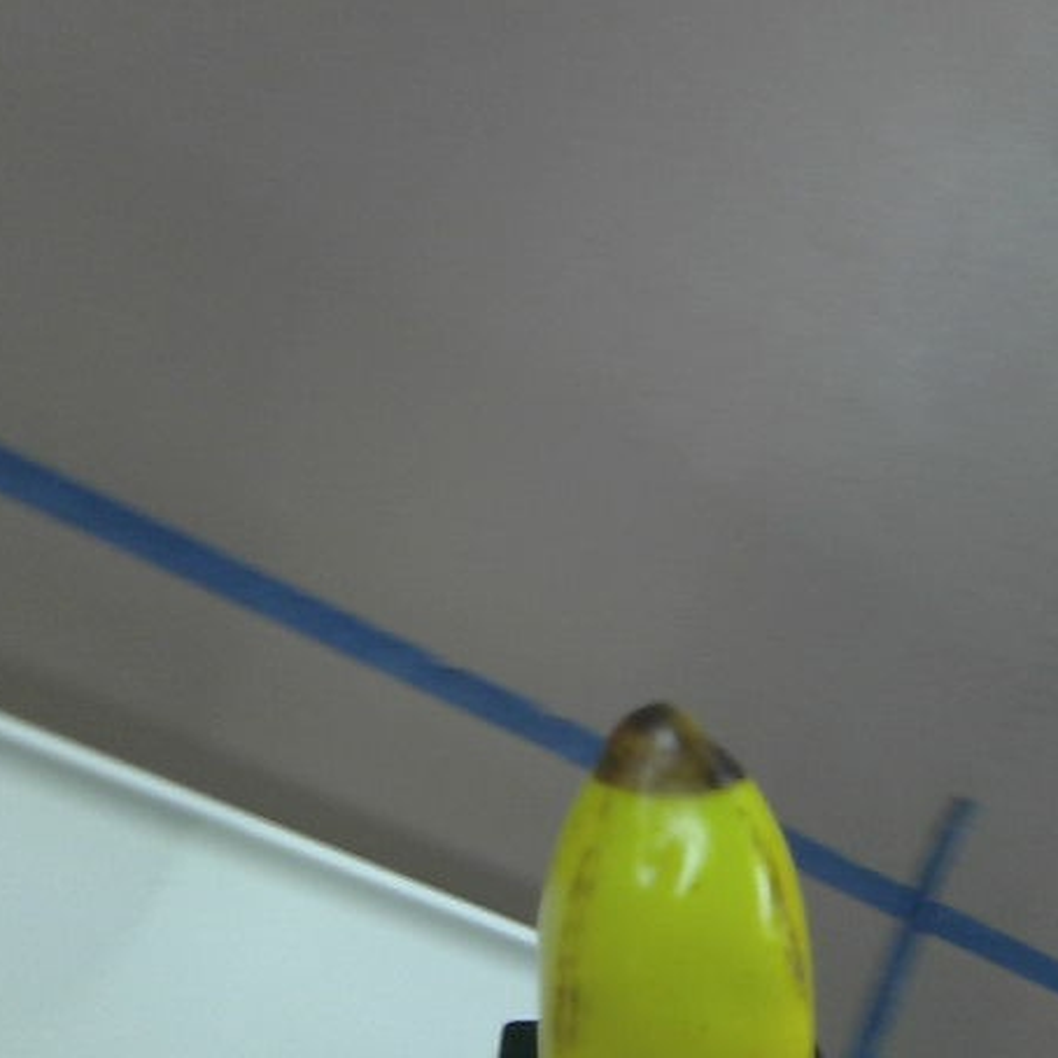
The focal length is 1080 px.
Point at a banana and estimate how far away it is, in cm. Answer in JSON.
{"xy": [676, 954], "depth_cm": 12.5}
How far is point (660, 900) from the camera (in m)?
0.128
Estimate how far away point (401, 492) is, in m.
0.238
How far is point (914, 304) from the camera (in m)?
0.275
